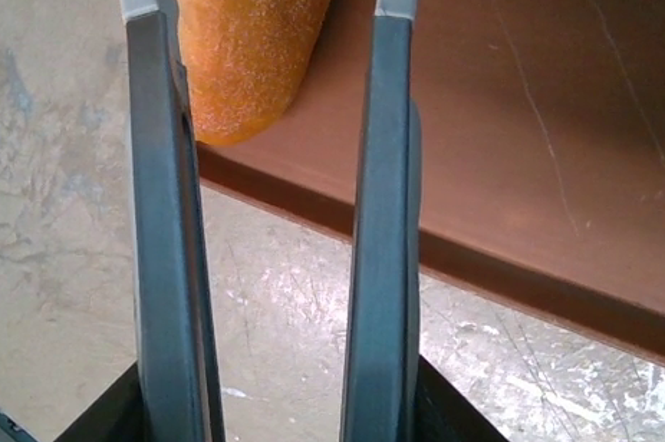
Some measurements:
Q: Relative position in the image: is the reddish tray @ (559, 93) right or left of the fake bread @ (250, 38)? Return JSON.
A: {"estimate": "right"}
Q: Would the fingertips undershoot the level of the reddish tray @ (559, 93) were the gripper moved 10 cm forward along its axis? Return JSON.
A: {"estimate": false}
